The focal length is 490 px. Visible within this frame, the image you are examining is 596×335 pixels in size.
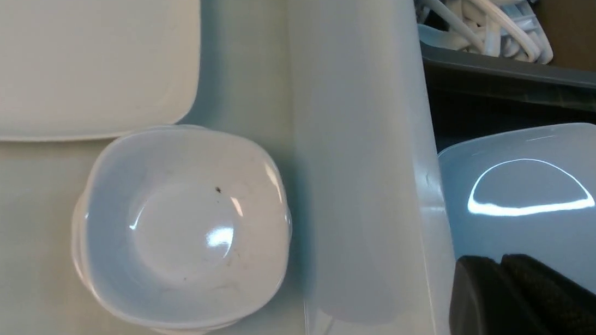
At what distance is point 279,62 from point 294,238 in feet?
0.49

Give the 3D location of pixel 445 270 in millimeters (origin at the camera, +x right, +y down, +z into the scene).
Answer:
(73, 51, 243)

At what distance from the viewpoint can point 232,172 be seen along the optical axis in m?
0.34

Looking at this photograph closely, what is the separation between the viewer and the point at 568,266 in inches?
17.72

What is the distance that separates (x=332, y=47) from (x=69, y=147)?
0.19 m

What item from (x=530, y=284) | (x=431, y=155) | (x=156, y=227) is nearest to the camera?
(x=530, y=284)

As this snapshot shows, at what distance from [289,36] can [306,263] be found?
0.19 m

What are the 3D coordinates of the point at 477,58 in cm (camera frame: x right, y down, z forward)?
(13.6, -8.3, 37.3)

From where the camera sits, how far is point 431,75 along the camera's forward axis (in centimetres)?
39.7

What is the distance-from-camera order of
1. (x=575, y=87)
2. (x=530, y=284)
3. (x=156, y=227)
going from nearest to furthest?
1. (x=530, y=284)
2. (x=156, y=227)
3. (x=575, y=87)

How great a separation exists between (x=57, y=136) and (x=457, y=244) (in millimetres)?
314

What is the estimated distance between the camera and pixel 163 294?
11.92 inches

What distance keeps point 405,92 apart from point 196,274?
17.5cm

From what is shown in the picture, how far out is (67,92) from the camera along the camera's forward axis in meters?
0.34

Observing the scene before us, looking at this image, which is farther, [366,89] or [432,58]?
[432,58]

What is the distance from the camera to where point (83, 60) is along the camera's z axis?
0.35m

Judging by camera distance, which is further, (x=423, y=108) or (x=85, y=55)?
(x=85, y=55)

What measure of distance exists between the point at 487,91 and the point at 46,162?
0.36 meters

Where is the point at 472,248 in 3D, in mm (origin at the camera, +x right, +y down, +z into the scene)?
(148, 69, 418)

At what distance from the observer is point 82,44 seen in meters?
0.35

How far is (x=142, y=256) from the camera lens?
313 mm

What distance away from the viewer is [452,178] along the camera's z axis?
43.4cm

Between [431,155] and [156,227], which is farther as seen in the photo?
[156,227]
